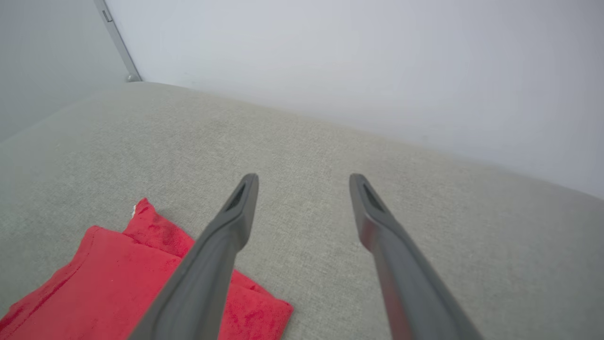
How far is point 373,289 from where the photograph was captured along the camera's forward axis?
0.215m

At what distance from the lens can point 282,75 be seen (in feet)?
2.032

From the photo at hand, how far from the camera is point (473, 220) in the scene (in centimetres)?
27.4

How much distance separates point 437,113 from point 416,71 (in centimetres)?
10.6

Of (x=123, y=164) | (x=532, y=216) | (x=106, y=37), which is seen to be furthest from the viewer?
(x=106, y=37)

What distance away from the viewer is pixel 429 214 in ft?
0.915

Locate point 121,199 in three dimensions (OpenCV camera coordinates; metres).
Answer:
(-0.231, 0.040, 0.291)

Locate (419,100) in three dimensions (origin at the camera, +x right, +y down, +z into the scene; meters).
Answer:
(0.264, -0.148, 0.508)

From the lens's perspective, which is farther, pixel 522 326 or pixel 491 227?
pixel 491 227

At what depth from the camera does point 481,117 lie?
0.475m

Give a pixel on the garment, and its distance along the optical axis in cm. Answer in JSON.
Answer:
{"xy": [113, 287], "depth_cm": 20.4}

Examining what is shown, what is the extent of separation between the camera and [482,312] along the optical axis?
0.202m

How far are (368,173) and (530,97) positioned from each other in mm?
376

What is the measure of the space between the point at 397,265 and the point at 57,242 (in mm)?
364

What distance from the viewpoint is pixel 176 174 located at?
31.9 cm

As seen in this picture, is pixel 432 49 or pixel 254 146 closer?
pixel 254 146

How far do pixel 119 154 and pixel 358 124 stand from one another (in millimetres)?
511

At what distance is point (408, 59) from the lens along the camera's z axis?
468 millimetres
